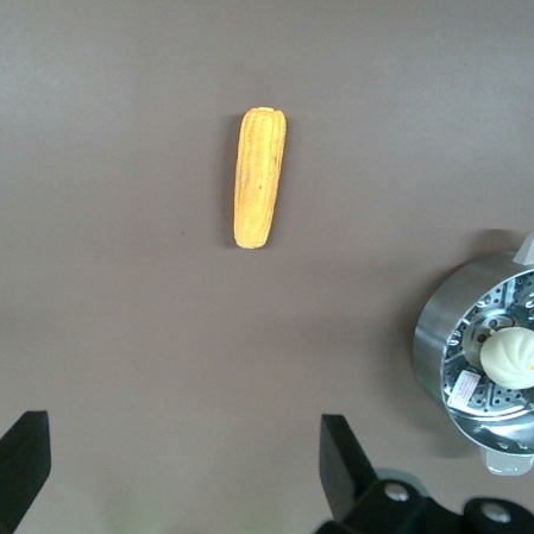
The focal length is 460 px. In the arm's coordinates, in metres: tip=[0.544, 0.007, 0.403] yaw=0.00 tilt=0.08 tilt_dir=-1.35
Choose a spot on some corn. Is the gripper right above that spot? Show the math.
Corn: pixel (262, 130)
Where the gripper would land: (201, 241)
Error right in the picture ~ 0.068 m
Error up in the picture ~ 0.128 m
Picture right, in the arm's axes = (cos(yaw), sin(yaw)) = (cos(0.00), sin(0.00)) = (1.000, 0.000)
Picture up, in the arm's axes = (-sin(yaw), cos(yaw)) = (0.000, 1.000)
Move = error right * picture right + error up * picture up = 0.068 * (1.000, 0.000) + 0.128 * (0.000, 1.000) = (0.068, 0.128) m
Goal = tip + move = (0.544, 0.007) + (0.068, 0.128) = (0.612, 0.135) m
Distance to move = sqrt(0.068**2 + 0.128**2) = 0.145 m
Lined up (within 0.02 m)? 0.145 >= 0.02, so no
